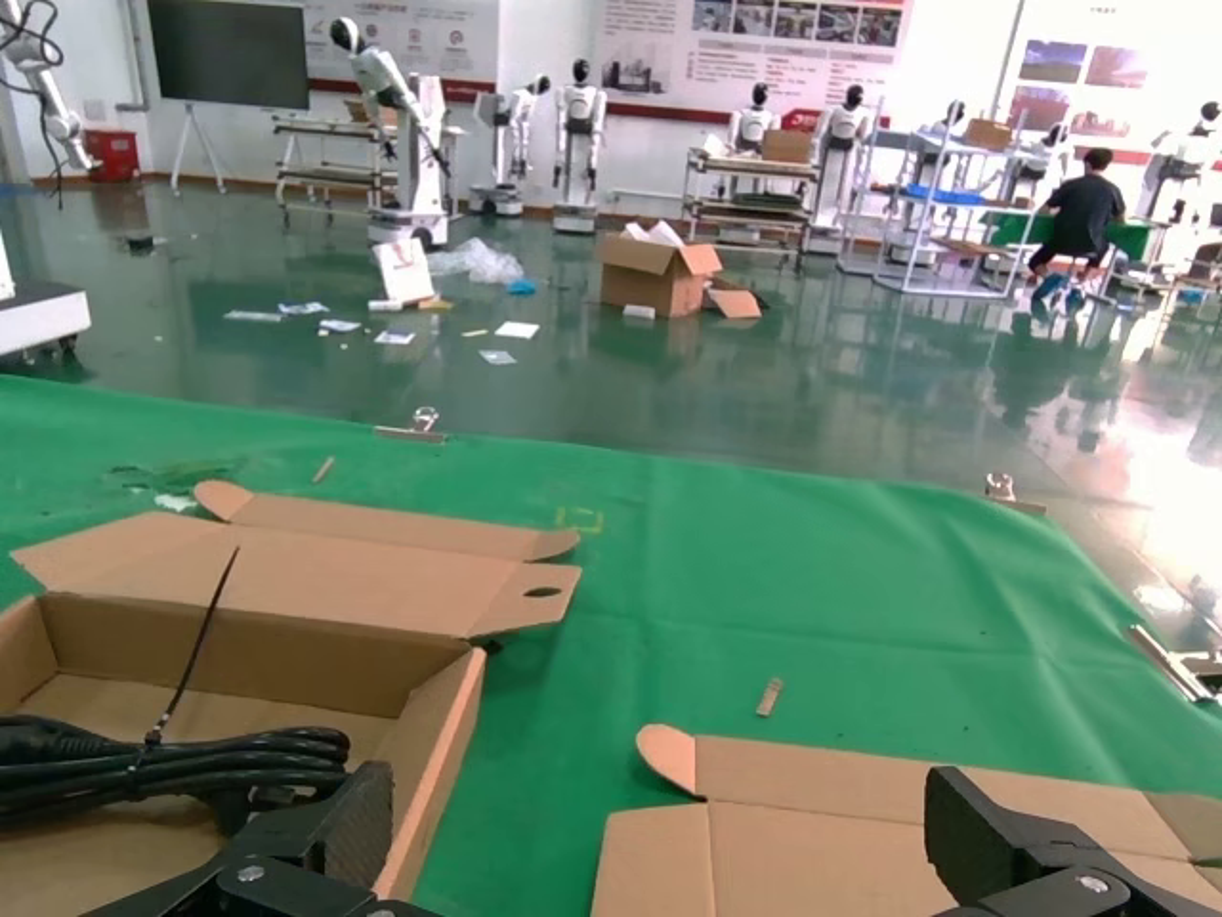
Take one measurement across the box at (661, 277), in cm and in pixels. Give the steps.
True size ~ 56.0 cm
Opposite edges: (601, 272), (704, 282)
Size in pixels = sqrt((704 - 601)**2 + (282 - 272)**2) = 103 px
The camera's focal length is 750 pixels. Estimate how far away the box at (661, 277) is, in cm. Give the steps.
Depth = focal length * true size / size in pixels = 750 * 56.0 / 103 = 407.8 cm
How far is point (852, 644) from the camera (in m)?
0.497
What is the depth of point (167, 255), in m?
4.296
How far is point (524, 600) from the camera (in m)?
0.450
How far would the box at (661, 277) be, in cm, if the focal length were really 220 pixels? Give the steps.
Depth = focal length * true size / size in pixels = 220 * 56.0 / 103 = 119.6 cm
